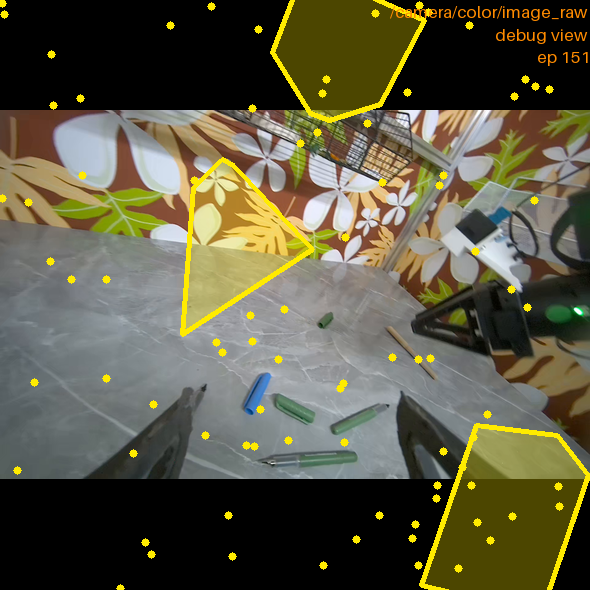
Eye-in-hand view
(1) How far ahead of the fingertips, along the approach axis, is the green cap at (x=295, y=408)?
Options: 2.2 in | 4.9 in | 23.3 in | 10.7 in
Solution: 4.9 in
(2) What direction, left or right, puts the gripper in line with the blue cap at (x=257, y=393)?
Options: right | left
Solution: left
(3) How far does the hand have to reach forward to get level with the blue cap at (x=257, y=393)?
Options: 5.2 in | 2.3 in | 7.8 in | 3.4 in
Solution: 5.2 in
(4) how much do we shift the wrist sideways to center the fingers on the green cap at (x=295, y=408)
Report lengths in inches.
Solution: 0.2 in to the right
